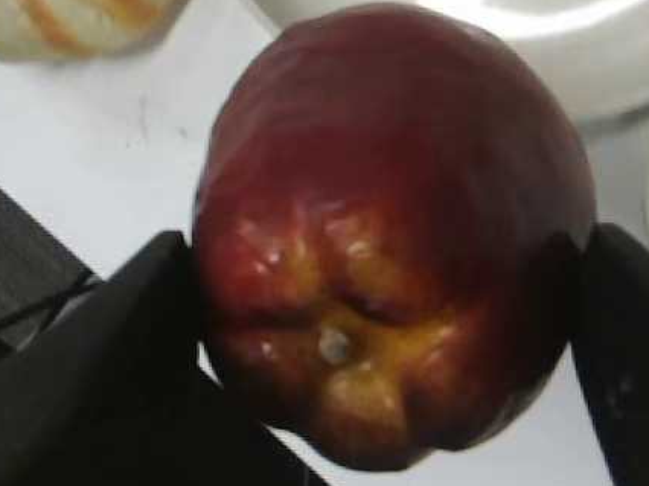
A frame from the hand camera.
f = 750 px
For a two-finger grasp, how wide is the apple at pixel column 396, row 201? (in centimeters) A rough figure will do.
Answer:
It's about 6 cm across.
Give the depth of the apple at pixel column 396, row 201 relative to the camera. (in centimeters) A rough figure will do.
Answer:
It's roughly 9 cm from the lens.
